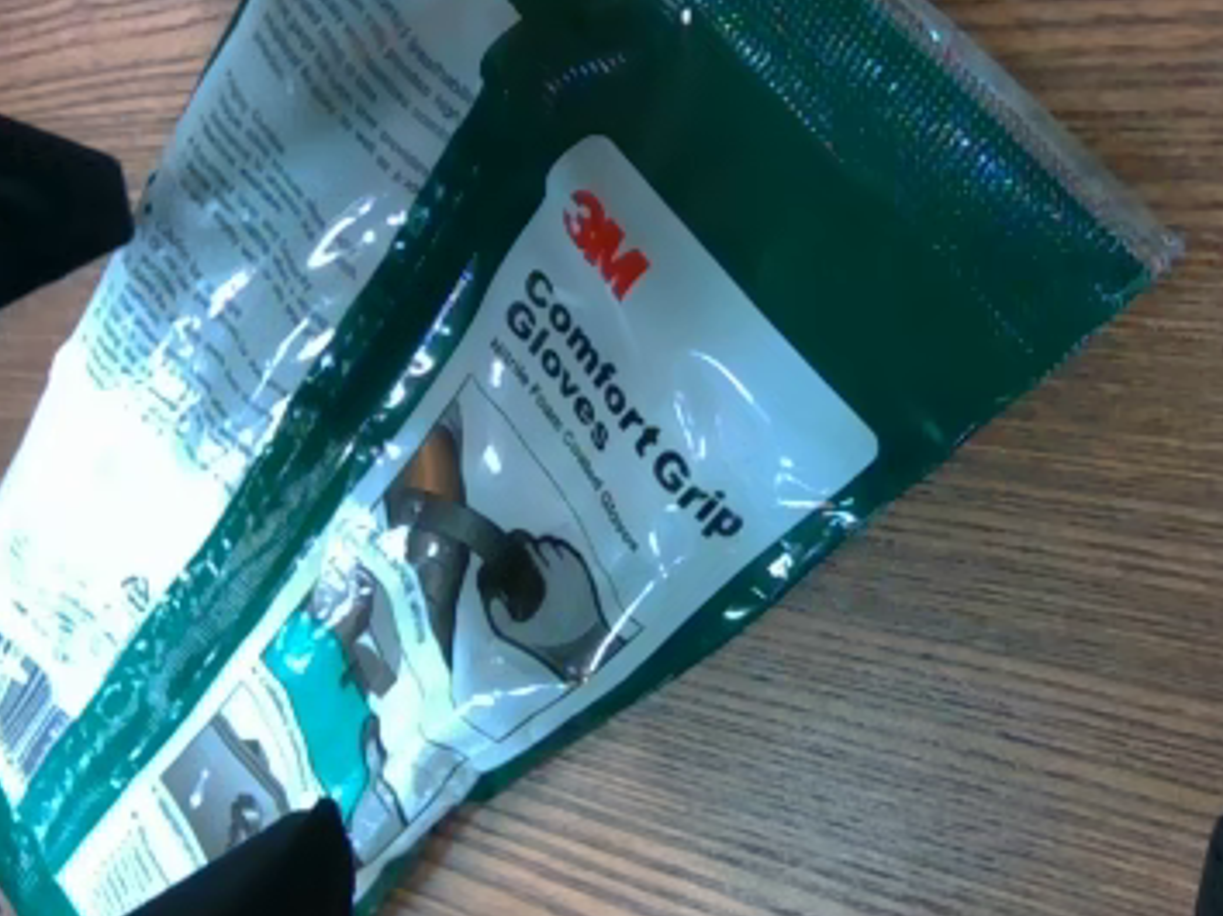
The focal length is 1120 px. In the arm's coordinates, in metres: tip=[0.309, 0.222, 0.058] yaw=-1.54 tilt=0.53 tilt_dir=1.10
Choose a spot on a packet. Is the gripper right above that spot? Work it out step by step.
Packet: pixel (627, 240)
Where the gripper would land: (1004, 627)
Error right in the image ≈ -0.051 m
Error up in the image ≈ 0.052 m
Image right, in the arm's axes = (cos(yaw), sin(yaw)) = (cos(-1.54), sin(-1.54)) = (0.031, -1.000)
Image up, in the arm's axes = (-sin(yaw), cos(yaw)) = (1.000, 0.031)
Move = error right · image right + error up · image up = -0.051 · (0.031, -1.000) + 0.052 · (1.000, 0.031) = (0.050, 0.053) m
Target = tip + move = (0.309, 0.222) + (0.050, 0.053) = (0.359, 0.275) m
Length of the move = √(0.050² + 0.053²) = 0.073 m
Lined up (within 0.02 m)? 0.073 ≥ 0.02, so no
